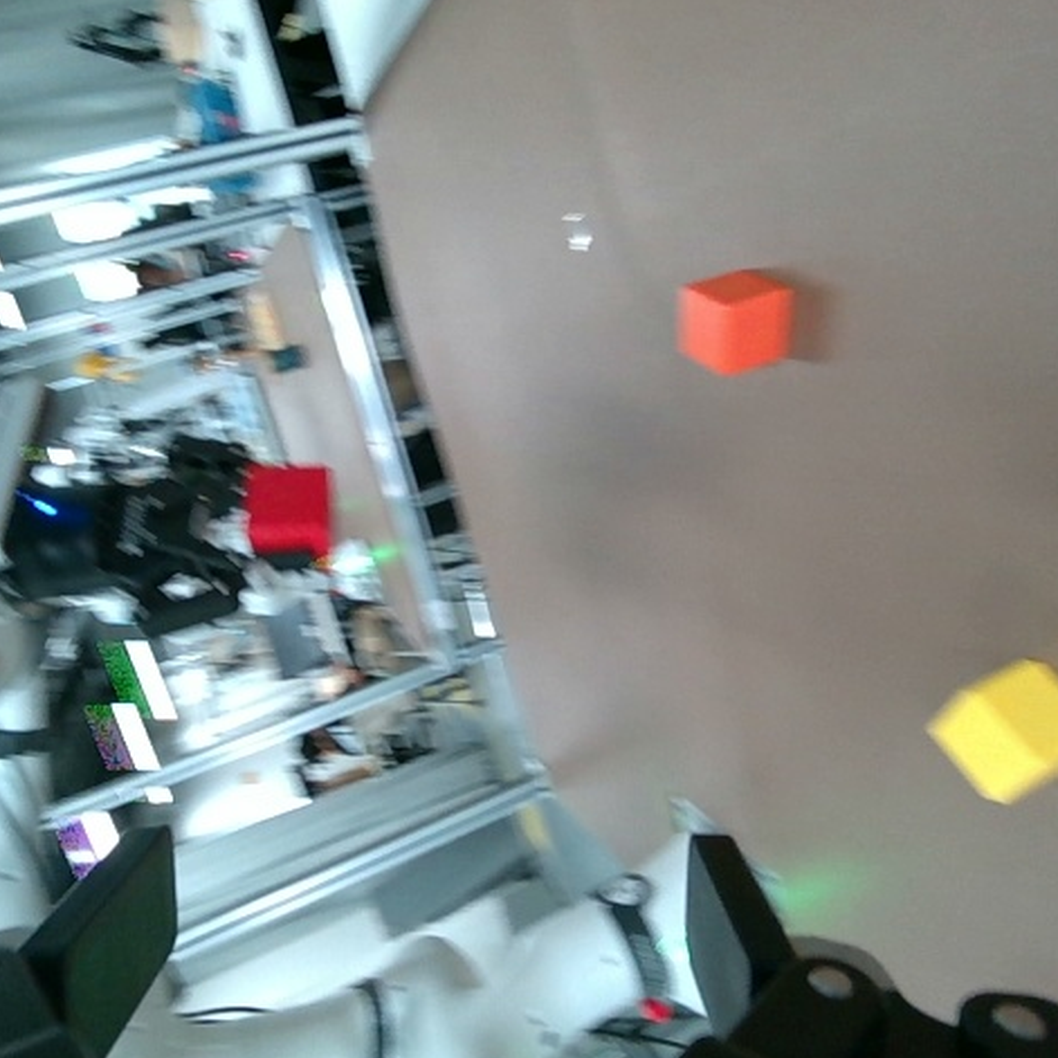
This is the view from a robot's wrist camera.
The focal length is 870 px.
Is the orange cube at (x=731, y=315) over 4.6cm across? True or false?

True.

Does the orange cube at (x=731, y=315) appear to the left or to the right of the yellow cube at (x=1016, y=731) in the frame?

Left.

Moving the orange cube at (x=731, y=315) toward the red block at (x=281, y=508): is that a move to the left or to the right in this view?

Left.

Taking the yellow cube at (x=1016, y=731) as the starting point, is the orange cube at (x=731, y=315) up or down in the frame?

Up.

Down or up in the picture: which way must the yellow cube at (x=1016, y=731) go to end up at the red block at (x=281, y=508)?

Up.

